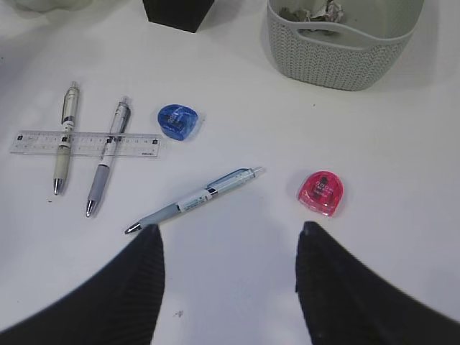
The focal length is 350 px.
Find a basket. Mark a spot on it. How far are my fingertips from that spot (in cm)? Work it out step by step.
Where the fingertips would meet: pixel (227, 233), depth ~ 12.1 cm
Basket: pixel (338, 54), depth ~ 35.4 cm
Forward = object depth - fingertip depth = 35.4 - 12.1 = 23.3 cm
Right of the fingertips ~ 10.8 cm
Down from the fingertips ~ -13.0 cm
Total distance = sqrt(forward**2 + right**2 + down**2) = sqrt(23.3**2 + 10.8**2 + (-13.0)**2) = 28.8 cm
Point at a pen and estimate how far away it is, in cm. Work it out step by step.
Position in the image: (193, 200)
Opposite edges: (126, 234), (259, 167)
Size in pixels = sqrt((259 - 126)**2 + (234 - 167)**2) = 149 px
Real size ~ 14.7 cm
Distance = focal length * real size / size in pixels = 350 * 14.7 / 149 = 34.5 cm
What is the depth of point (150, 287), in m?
0.101
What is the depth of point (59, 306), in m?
0.072
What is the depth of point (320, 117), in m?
0.398
